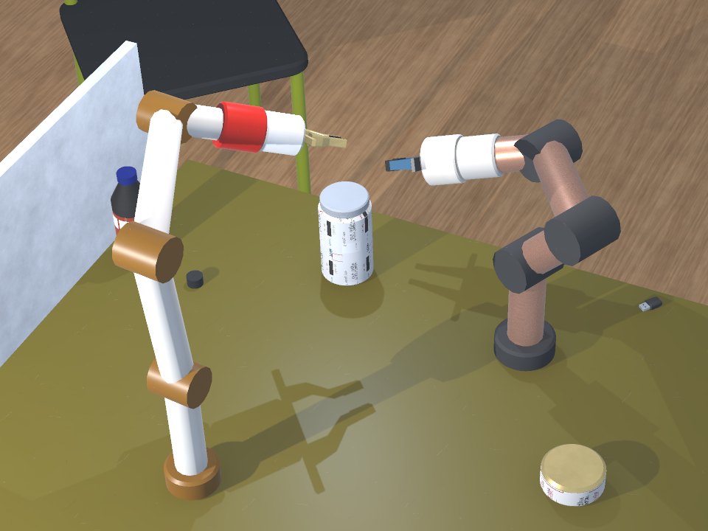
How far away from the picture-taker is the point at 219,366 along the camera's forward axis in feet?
7.745

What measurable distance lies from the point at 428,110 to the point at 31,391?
181.2cm

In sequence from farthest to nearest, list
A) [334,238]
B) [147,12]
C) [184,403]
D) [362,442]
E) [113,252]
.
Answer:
[147,12], [334,238], [362,442], [184,403], [113,252]

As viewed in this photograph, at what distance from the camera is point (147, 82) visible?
3263 millimetres

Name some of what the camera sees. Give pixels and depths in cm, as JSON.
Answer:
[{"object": "jar", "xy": [346, 233], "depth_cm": 240.7}, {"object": "can", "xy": [573, 475], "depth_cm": 213.9}]

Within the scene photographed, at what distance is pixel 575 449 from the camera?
217.3 centimetres

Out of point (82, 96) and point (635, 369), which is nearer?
point (635, 369)

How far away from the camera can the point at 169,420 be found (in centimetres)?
210.4

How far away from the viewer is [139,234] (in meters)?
1.889

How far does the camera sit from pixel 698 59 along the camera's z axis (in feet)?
13.352

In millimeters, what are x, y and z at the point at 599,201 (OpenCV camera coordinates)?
(315, -82, 2114)

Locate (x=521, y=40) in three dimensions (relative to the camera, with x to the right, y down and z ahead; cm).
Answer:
(42.0, -56.7, 415.8)

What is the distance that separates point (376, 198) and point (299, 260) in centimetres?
118.6

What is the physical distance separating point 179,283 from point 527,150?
1.882 feet

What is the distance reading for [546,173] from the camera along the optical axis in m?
2.238

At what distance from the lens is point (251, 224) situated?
259.9 centimetres

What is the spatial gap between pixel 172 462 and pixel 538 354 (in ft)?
1.747

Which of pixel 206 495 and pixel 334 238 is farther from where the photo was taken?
pixel 334 238
